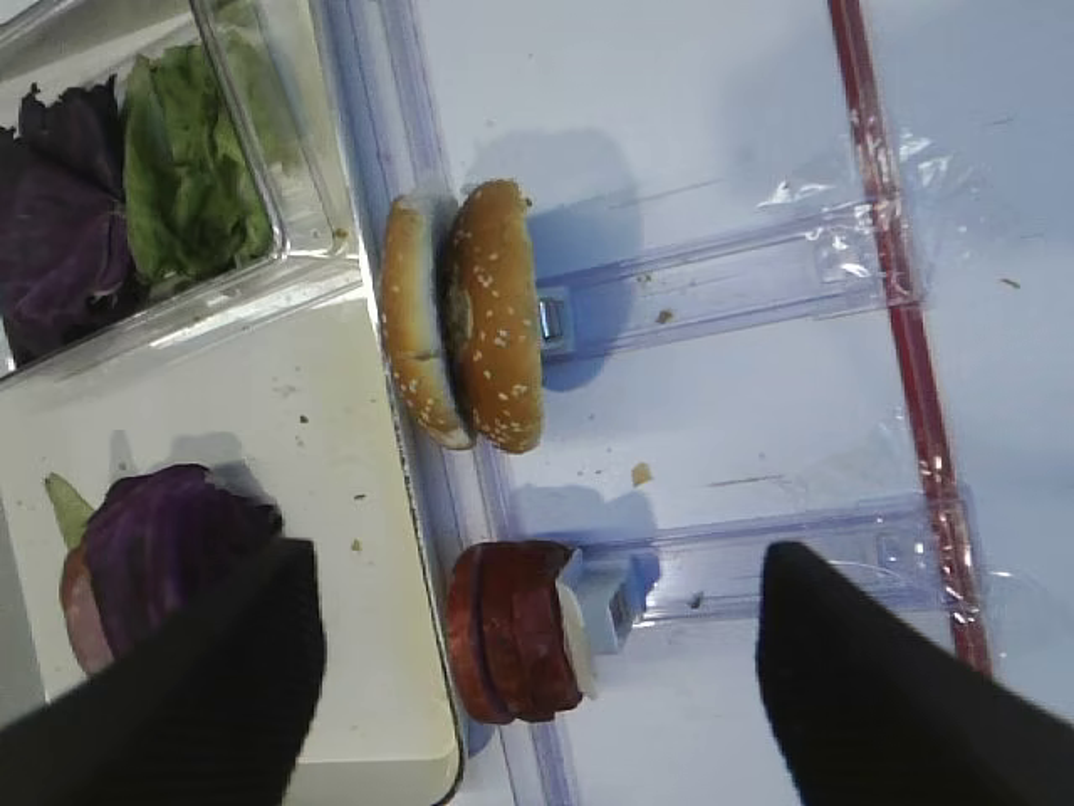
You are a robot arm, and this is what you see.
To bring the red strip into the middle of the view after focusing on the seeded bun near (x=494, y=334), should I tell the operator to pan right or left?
right
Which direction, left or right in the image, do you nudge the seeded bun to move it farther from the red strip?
left
